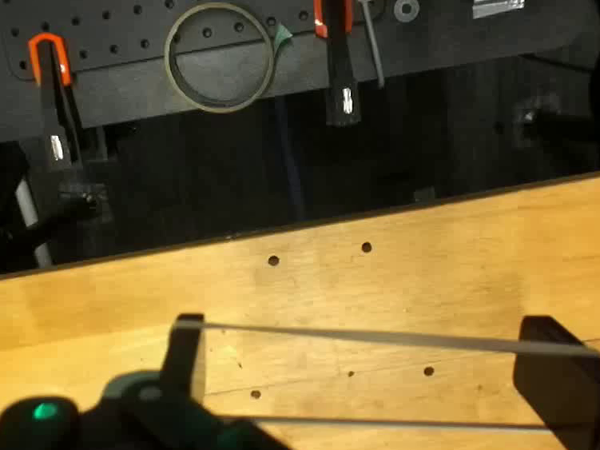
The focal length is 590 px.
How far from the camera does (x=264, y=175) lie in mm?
1618

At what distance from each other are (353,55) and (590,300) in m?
0.315

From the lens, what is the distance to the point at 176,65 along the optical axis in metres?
0.523

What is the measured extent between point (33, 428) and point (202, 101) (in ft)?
1.468

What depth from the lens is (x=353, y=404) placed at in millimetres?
596

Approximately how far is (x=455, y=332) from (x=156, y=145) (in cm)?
120.6

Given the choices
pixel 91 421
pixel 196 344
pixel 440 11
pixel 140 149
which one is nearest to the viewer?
pixel 91 421

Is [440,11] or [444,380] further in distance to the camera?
[444,380]

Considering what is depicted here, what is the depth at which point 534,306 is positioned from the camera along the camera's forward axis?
566mm

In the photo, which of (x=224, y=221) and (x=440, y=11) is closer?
(x=440, y=11)

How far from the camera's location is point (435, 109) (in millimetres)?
1587

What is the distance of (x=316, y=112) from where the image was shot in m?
1.578

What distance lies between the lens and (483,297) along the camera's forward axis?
0.563m

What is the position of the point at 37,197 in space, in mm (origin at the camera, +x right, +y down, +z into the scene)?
(-761, -79, 1648)

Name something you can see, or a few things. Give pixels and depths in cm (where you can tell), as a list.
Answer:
- pale rubber band [371,336]
- tape roll [264,53]: 51.8 cm
- table [456,232]: 54.6 cm

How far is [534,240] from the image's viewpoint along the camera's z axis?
1.799 ft

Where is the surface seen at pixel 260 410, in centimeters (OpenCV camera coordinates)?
(-4.2, 19.2, 59.5)

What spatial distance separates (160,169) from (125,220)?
0.185 metres
